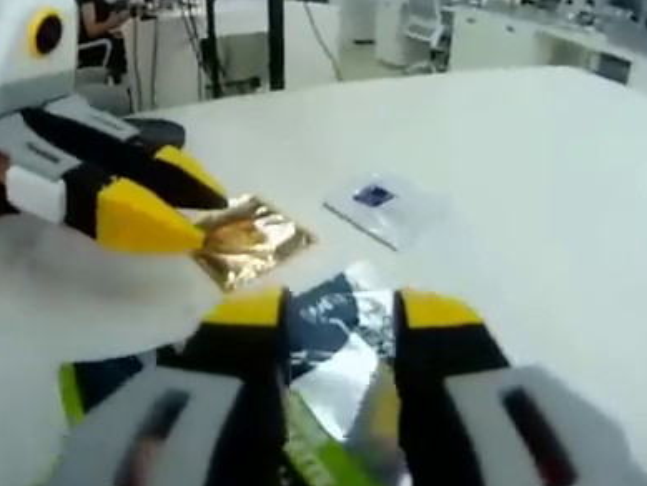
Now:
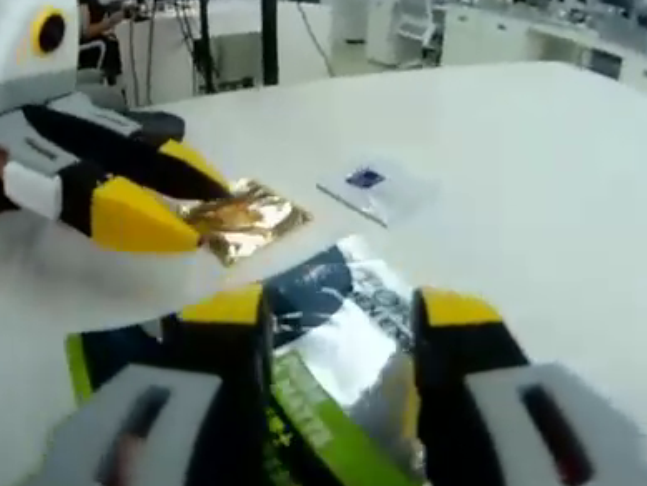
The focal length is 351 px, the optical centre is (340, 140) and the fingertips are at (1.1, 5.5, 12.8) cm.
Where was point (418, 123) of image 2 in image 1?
[427, 134]
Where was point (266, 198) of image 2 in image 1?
[269, 217]
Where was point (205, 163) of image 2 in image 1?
[204, 173]
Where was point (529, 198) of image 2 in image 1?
[542, 217]
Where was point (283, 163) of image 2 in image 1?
[286, 177]
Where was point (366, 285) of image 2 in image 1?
[373, 318]
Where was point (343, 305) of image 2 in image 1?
[349, 339]
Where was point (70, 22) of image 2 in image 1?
[68, 23]
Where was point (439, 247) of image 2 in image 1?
[451, 273]
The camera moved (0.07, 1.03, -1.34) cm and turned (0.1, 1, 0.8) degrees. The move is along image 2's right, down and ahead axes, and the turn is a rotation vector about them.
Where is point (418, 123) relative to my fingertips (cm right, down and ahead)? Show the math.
Match in image 1: (427, 134)
Lens distortion: small
Corrected for the turn = (427, 134) rotated by (-0.1, -1, -0.8) degrees = (420, 133)
Disparity in y = 133 - 123 = 10 px
Pixels from centre = 133 - 140 = -7 px
Depth = (focal length * move down - pixels from centre * move ahead) / disparity = (351 * 1.03 - (-7) * (-1.34)) / 10 = (361.53 - 9.38) / 10 = 352.15 / 10 = 35.2 cm
Right of the camera = (x - centre x) * depth / focal length = (418 - 340) * 35.2 / 351 = 7.8 cm
Down from the camera = (y - centre y) * depth / focal length = (123 - 140) * 35.2 / 351 = -1.7 cm
Offset = (right, down, depth) - fingertips = (7.8, -1.7, 35.2) - (1.1, 5.5, 12.8) = (6.7, -7.2, 22.4) cm
Between the fingers? no
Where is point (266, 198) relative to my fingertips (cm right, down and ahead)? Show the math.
Match in image 1: (269, 217)
Lens distortion: small
Corrected for the turn = (269, 217) rotated by (-0.1, -1, -0.8) degrees = (264, 219)
Disparity in y = 219 - 198 = 21 px
Pixels from centre = 219 - 140 = 79 px
Depth = (focal length * move down - pixels from centre * move ahead) / disparity = (351 * 1.03 - 79 * (-1.34)) / 21 = (361.53 - (-105.86)) / 21 = 467.39 / 21 = 22.3 cm
Right of the camera ≈ -4.8 cm
Down from the camera ≈ 3.8 cm
Offset = (right, down, depth) - fingertips = (-4.8, 3.8, 22.3) - (1.1, 5.5, 12.8) = (-5.9, -1.7, 9.5) cm
Between the fingers? no
